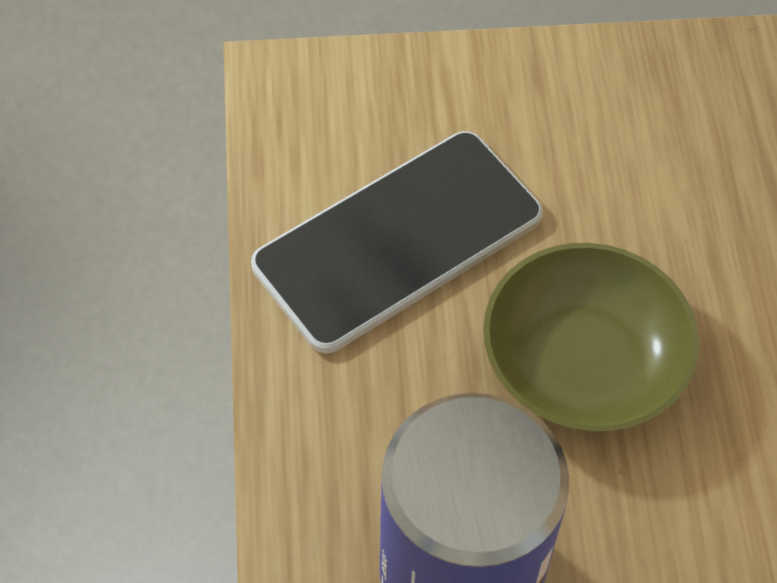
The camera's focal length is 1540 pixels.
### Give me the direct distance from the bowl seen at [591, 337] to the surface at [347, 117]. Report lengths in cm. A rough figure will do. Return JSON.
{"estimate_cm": 18}

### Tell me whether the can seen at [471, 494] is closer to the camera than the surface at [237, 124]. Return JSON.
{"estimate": true}

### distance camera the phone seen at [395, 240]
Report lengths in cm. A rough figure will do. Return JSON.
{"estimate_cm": 78}

